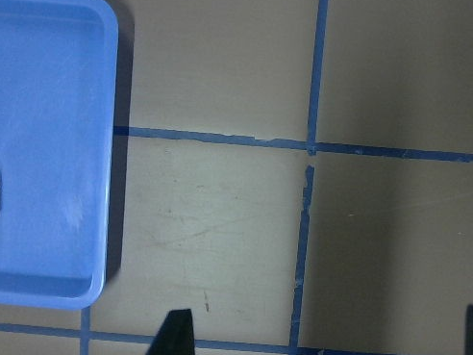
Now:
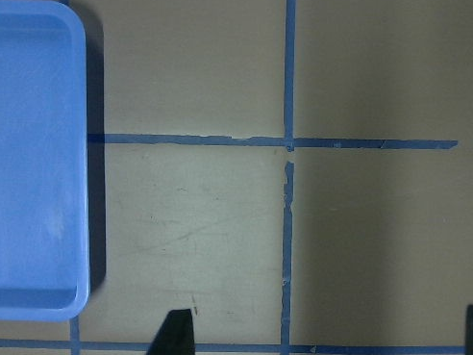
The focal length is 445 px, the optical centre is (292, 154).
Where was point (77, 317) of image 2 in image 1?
[89, 307]
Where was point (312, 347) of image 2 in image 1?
[320, 351]
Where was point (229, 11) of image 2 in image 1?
[260, 12]
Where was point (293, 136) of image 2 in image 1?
[316, 140]
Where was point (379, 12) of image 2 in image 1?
[408, 23]
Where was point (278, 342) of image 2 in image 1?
[286, 343]
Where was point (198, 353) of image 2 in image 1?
[206, 350]
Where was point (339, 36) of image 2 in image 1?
[368, 44]
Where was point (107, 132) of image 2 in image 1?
[131, 125]
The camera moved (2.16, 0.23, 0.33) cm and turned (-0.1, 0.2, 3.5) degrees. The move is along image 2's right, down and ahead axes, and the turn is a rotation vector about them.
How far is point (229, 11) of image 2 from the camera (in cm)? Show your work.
Match in image 1: (260, 12)
Lens distortion: small
Corrected for the turn = (260, 12) rotated by (0.1, -0.2, -3.5) degrees = (250, 13)
Parallax in x = 250 - 229 = 21 px
Pixels from centre = 250 - 292 = -42 px
Depth = (focal length * move right - pixels from centre * move ahead) / parallax = (445 * 2.16 - (-42) * 0.33) / 21 = (961.2 - (-13.86)) / 21 = 975.06 / 21 = 46.4 cm
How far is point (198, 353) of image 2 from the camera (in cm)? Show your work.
Match in image 1: (206, 350)
Lens distortion: small
Corrected for the turn = (206, 350) rotated by (0.1, -0.2, -3.5) degrees = (217, 354)
Parallax in x = 217 - 198 = 19 px
Pixels from centre = 217 - 292 = -75 px
Depth = (focal length * move right - pixels from centre * move ahead) / parallax = (445 * 2.16 - (-75) * 0.33) / 19 = (961.2 - (-24.75)) / 19 = 985.95 / 19 = 51.9 cm
